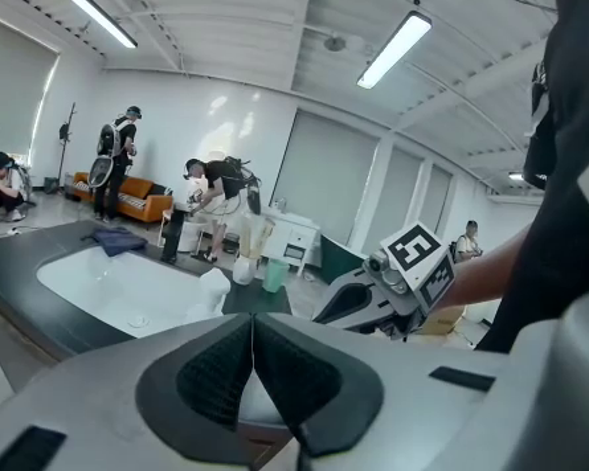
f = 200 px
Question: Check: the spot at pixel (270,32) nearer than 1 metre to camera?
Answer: No.

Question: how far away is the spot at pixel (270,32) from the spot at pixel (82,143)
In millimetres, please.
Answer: 3982

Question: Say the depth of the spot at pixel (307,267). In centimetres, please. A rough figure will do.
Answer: 337

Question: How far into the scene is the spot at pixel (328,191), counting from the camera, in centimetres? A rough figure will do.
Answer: 343

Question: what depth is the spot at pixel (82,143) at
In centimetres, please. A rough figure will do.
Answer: 226

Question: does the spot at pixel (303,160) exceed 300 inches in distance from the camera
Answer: No.

